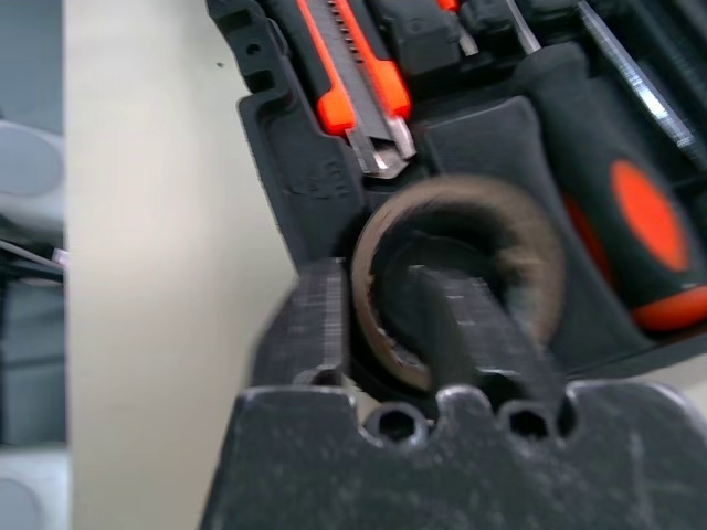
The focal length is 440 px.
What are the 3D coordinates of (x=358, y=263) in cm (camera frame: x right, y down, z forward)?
(0.3, 0.0, 10.9)

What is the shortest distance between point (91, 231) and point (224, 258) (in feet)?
0.169

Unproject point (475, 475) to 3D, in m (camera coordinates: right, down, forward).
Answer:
(0.013, 0.022, 0.044)

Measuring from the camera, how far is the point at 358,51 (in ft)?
0.486

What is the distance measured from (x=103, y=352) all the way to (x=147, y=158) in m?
0.073

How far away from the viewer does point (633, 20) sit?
0.465 ft

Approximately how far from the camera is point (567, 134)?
0.127 m

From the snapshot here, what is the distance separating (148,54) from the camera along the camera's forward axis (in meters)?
0.181

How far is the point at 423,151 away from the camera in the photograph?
13.3 cm

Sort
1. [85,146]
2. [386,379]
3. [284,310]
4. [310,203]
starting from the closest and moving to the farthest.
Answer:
[284,310]
[386,379]
[310,203]
[85,146]

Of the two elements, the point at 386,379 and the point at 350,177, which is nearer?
the point at 386,379

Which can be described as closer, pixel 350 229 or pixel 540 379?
pixel 540 379

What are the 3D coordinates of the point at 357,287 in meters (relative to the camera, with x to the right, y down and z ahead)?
(0.002, 0.006, 0.106)

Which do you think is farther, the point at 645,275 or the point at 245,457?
the point at 645,275

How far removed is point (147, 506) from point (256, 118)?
119 mm

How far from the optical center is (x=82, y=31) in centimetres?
18.8

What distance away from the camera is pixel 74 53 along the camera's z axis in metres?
0.184

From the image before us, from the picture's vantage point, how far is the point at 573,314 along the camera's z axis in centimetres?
11.0

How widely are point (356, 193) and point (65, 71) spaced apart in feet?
0.477

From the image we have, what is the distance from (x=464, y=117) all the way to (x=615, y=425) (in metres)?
0.104

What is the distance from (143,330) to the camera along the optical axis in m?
0.142

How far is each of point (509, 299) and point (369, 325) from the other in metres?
0.041

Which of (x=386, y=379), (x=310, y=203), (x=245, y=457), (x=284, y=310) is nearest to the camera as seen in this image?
(x=245, y=457)
